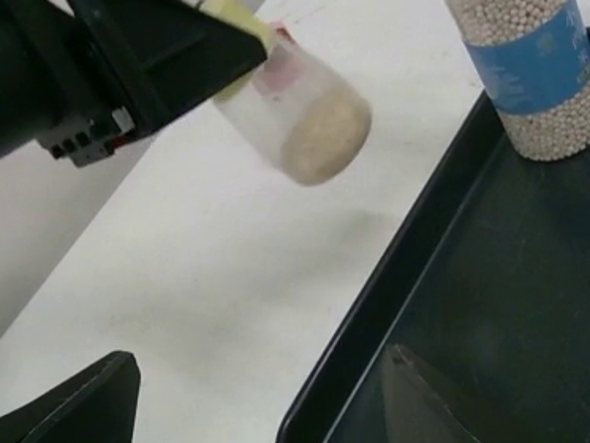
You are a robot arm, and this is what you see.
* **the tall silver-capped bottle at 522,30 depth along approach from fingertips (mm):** 217
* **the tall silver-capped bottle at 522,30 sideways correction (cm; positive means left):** -13.0
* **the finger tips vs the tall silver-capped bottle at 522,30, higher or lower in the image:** lower
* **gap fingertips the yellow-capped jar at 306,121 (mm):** 204
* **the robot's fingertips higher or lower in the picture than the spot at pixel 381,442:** higher
